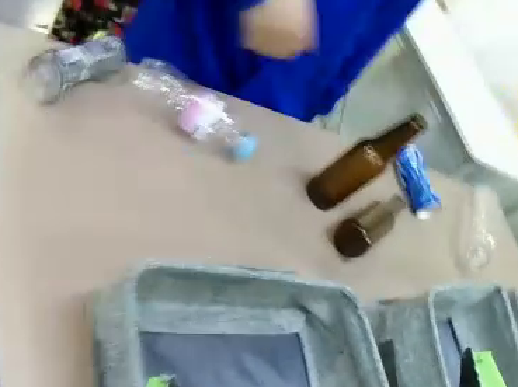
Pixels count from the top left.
In this picture, the grey fabric basket at pixel (271,355) is positioned, with respect to the brown bottle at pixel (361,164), to the left.
For the grey fabric basket at pixel (271,355) versus the brown bottle in the camera frame, the vertical direction is down.
